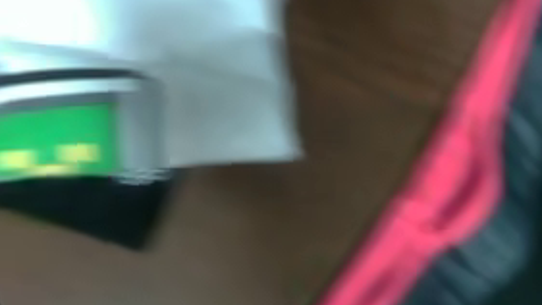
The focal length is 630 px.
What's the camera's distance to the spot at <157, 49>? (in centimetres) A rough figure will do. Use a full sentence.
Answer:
In this image, the depth of the spot at <157, 49> is roughly 29 centimeters.
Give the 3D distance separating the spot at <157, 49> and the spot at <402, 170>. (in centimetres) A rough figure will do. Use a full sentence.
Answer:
Between the spot at <157, 49> and the spot at <402, 170>, the distance is 16 centimeters.
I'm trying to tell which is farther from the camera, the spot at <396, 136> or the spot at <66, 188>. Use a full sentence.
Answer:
Of the pair the spot at <396, 136> and the spot at <66, 188>, the one farther out is the spot at <396, 136>.
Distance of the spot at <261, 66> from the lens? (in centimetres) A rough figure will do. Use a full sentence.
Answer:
The spot at <261, 66> lies at roughly 30 centimeters from the camera.
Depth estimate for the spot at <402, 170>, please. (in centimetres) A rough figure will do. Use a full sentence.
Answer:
In this image, the depth of the spot at <402, 170> is roughly 36 centimeters.
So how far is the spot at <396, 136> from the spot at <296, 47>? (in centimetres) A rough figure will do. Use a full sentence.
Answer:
The estimated distance from the spot at <296, 47> to the spot at <396, 136> is 8 centimeters.
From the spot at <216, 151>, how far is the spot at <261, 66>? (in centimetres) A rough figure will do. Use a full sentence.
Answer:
The spot at <216, 151> and the spot at <261, 66> are 5 centimeters apart.
